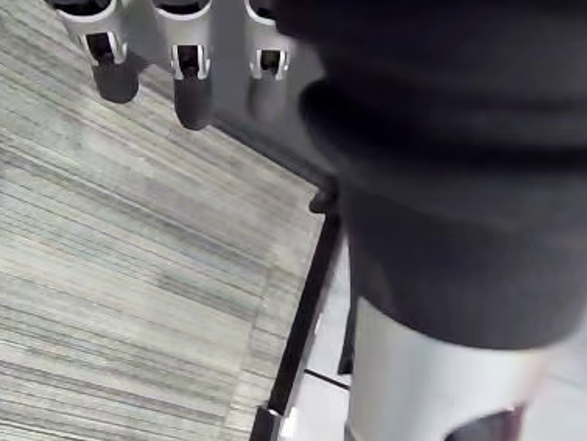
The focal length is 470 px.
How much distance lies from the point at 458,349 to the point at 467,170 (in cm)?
3.3

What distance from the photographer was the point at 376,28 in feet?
0.169

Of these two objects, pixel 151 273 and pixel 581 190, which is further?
pixel 151 273

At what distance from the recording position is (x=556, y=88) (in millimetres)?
48

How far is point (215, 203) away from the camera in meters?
0.711

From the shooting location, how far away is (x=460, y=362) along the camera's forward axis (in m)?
0.077

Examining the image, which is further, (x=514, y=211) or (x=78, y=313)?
(x=78, y=313)

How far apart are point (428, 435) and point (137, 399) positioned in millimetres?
636

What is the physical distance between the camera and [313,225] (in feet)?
2.761

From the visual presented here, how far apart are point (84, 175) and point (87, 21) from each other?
508 mm

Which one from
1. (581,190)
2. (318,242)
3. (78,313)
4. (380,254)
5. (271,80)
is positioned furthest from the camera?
(318,242)

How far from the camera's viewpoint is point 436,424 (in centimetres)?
8.6

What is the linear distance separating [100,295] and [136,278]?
52 millimetres

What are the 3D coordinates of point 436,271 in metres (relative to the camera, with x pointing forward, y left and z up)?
(0.069, -0.020, -0.007)

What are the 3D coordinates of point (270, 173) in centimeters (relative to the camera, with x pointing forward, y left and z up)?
(77.7, 4.1, 7.7)

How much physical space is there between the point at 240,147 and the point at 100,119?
226 millimetres

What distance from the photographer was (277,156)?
76.7 centimetres

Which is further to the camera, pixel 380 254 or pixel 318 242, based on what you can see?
pixel 318 242

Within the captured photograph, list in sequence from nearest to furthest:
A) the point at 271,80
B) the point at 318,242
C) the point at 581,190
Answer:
the point at 581,190
the point at 271,80
the point at 318,242

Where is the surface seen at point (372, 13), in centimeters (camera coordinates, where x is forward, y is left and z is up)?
(5.1, -0.9, 2.3)

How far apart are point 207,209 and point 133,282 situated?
0.153m

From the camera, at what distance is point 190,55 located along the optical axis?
153mm

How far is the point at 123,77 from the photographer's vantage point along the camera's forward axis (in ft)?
0.507
